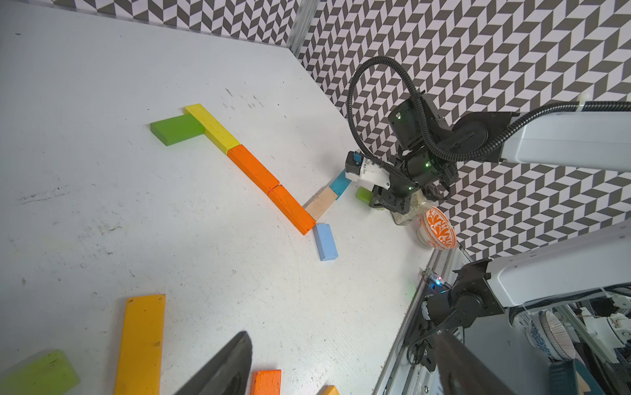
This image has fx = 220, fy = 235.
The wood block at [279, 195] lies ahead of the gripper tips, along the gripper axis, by 0.28 meters.
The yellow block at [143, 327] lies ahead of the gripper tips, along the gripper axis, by 0.08 meters.
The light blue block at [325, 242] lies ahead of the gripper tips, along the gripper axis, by 0.26 meters.
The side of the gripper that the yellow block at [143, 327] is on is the left.
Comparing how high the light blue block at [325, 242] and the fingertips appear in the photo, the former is higher.
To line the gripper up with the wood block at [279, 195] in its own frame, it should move 0.09 meters left and 0.06 meters down.
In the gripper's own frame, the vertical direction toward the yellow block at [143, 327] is down.
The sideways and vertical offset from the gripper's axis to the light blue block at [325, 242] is 0.01 meters left and 0.13 meters down.
